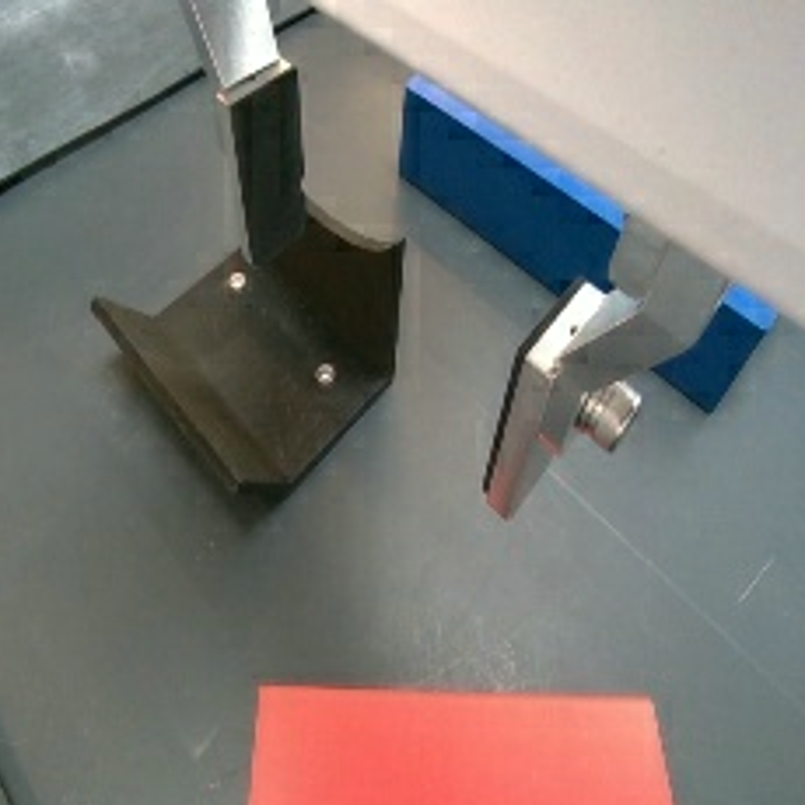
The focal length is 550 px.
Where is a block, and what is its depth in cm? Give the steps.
Position in the image: (530, 775)
Endpoints: (255, 765), (667, 780)
Size in the image = √((667 - 255)² + (780 - 765)²) = 412 px
Real size ≈ 14.8 cm
Distance from the camera = focal length × real size / size in the image = 550 × 14.8 / 412 = 19.8 cm
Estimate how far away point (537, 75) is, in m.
0.07
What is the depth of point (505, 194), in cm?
32.7
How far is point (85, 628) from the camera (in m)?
0.24
